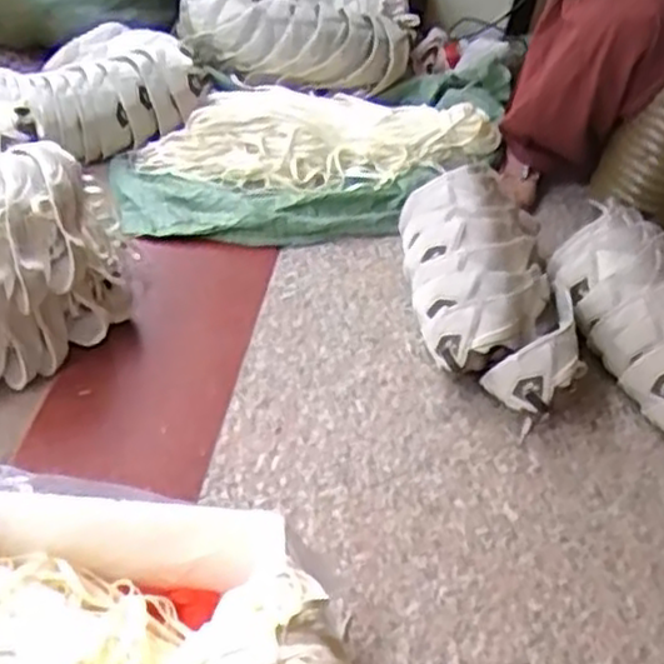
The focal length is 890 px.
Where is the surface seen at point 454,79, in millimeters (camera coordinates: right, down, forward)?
(217, -447, 1561)

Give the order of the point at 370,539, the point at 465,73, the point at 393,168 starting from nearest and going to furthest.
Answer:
the point at 370,539 → the point at 393,168 → the point at 465,73

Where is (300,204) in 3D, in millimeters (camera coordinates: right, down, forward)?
(-48, -197, 1362)

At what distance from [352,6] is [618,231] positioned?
0.652 meters

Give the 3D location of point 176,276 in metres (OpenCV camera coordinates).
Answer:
(-0.227, -0.081, 1.296)

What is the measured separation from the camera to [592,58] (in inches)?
48.33

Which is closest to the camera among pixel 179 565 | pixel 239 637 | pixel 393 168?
pixel 239 637

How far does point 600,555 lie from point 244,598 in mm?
460

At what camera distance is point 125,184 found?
4.799 feet

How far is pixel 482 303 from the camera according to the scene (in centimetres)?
109.9

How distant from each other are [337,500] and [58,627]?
36.8cm

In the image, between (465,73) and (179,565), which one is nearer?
(179,565)

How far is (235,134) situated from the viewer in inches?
55.73

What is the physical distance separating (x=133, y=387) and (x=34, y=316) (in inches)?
5.81

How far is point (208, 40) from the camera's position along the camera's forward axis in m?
1.505

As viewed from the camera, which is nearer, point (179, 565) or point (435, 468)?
point (179, 565)

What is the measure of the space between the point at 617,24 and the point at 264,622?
907 mm

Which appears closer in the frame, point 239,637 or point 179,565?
point 239,637

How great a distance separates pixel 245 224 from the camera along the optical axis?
4.378 feet

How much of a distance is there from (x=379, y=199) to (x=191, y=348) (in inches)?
15.64

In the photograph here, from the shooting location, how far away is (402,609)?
93.8cm

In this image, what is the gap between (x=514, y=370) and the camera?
108.7 cm

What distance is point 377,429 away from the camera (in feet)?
3.625
